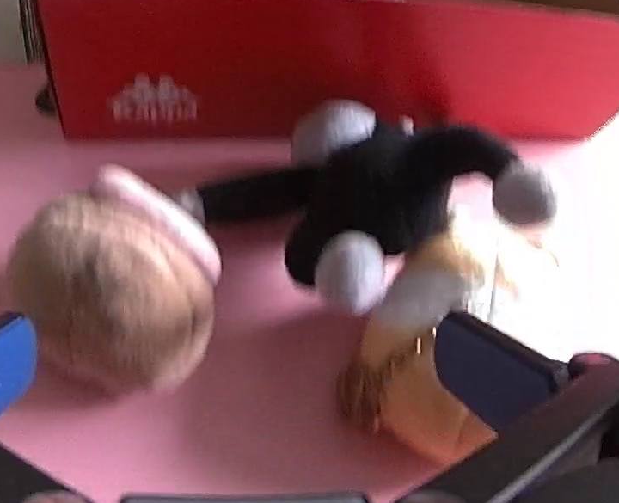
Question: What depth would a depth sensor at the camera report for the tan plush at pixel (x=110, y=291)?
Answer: 8.1 inches

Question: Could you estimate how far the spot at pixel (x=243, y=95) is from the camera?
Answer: 11.3 inches

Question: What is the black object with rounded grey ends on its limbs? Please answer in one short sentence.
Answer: It appears to be a stuffed toy.

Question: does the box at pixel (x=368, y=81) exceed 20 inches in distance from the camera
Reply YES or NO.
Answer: NO

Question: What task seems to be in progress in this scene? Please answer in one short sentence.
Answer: The gripper appears to be positioned to pick up or move soft toys on a pink surface.

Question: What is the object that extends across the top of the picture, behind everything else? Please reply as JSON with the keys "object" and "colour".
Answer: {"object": "box", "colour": "red"}

